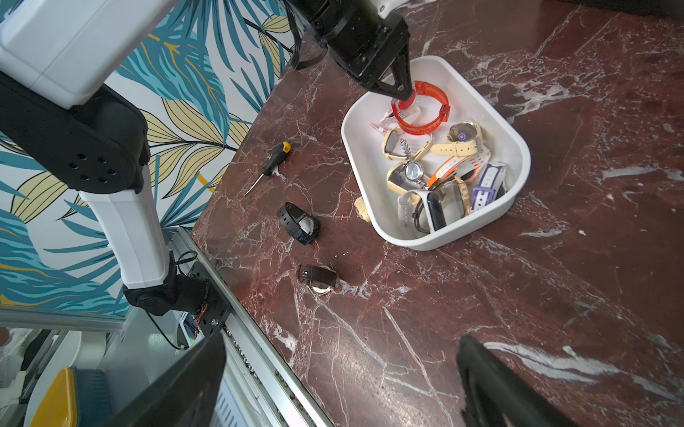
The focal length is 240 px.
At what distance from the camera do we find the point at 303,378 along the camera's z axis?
32.8cm

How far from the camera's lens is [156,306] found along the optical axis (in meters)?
0.42

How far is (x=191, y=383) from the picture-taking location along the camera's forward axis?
0.08 m

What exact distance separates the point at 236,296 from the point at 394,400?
0.34 metres

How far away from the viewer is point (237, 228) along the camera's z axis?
0.56 metres

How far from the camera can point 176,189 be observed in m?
0.70

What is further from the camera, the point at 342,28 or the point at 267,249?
the point at 267,249

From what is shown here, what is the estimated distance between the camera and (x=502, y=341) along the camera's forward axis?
9.07 inches

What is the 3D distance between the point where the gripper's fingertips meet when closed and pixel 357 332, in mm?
238

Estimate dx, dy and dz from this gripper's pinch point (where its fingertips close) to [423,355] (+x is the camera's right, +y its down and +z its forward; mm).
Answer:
(95, 97, 167)

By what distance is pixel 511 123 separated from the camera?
11.85 inches

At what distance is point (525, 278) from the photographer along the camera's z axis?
238 mm

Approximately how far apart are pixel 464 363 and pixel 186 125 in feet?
2.62

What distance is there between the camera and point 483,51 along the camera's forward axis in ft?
1.19

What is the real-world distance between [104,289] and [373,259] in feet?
2.49

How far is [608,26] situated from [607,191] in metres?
0.20

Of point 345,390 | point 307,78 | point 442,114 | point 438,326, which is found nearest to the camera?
point 438,326

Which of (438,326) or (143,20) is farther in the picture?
(438,326)

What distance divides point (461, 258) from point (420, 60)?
10.06 inches

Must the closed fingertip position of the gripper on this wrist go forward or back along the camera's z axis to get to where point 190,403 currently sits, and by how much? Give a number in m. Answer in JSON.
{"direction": "back", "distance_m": 0.017}

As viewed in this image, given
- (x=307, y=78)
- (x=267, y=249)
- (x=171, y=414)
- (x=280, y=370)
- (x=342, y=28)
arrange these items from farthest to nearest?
(x=307, y=78), (x=267, y=249), (x=280, y=370), (x=342, y=28), (x=171, y=414)

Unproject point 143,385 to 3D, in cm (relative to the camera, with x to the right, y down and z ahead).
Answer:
(-41.6, 35.5, 51.8)

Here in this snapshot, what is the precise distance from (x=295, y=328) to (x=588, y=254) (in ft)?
1.15

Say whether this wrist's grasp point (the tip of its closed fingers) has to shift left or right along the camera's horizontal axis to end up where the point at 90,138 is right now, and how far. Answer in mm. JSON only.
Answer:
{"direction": "left", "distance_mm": 230}

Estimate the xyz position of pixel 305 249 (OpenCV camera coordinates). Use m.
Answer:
(-0.053, 0.064, 0.415)

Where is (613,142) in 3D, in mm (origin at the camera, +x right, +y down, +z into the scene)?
(277, -62, 239)
